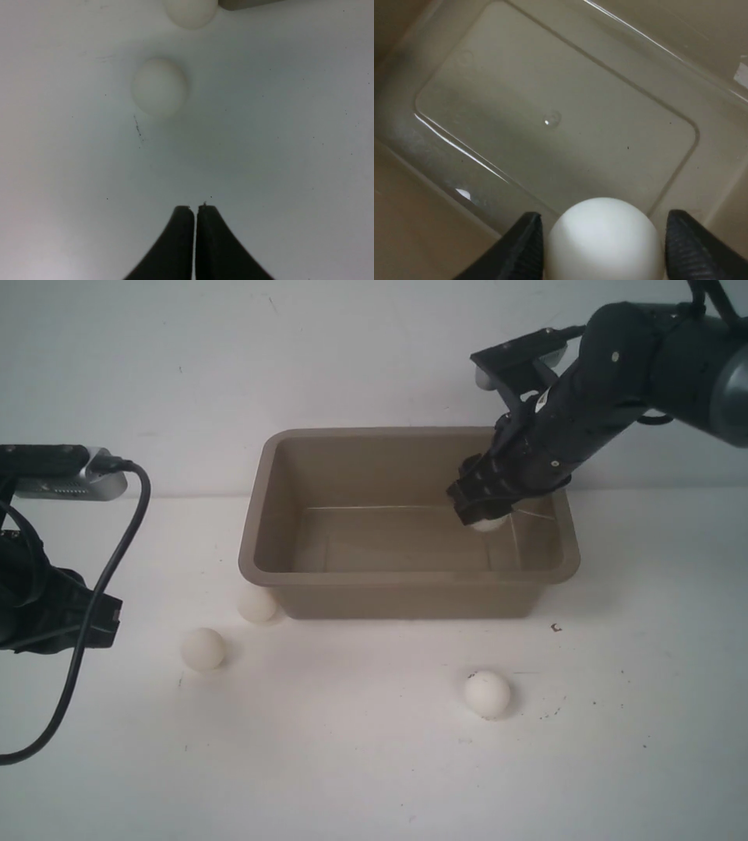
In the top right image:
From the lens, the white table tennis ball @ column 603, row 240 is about 3.9 in away.
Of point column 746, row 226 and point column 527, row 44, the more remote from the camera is point column 527, row 44.
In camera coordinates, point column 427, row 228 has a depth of 7.7 in.
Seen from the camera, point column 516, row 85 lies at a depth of 9.7 in.
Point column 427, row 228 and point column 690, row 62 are 7.5 in apart.
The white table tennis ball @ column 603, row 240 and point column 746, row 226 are 5.0 in apart.
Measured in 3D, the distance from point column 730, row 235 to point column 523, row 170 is 5.2 in.
